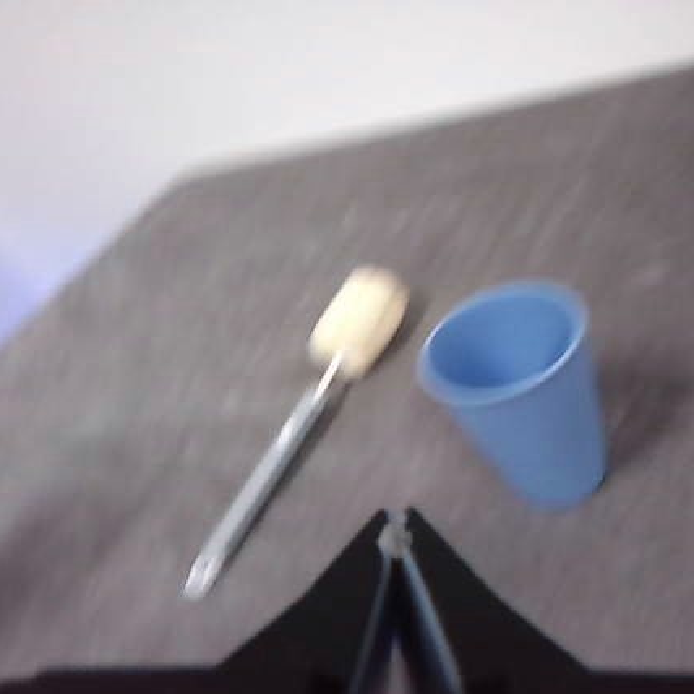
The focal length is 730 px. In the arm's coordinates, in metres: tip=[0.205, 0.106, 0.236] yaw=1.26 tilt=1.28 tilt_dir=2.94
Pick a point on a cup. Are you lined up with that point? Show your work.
Cup: pixel (522, 394)
Where the gripper would land if it went straight down: below the picture
Error right in the picture ≈ 0.019 m
Error up in the picture ≈ 0.162 m
Picture right, in the arm's axes = (cos(yaw), sin(yaw)) = (cos(1.26), sin(1.26)) = (0.306, 0.952)
Picture up, in the arm's axes = (-sin(yaw), cos(yaw)) = (-0.952, 0.306)
Move = error right · picture right + error up · picture up = 0.019 · (0.306, 0.952) + 0.162 · (-0.952, 0.306) = (-0.148, 0.068) m
Target = tip + move = (0.205, 0.106) + (-0.148, 0.068) = (0.057, 0.174) m
Length of the move = √((-0.148)² + 0.068²) = 0.163 m
Lined up (within 0.02 m)? 0.163 ≥ 0.02, so no
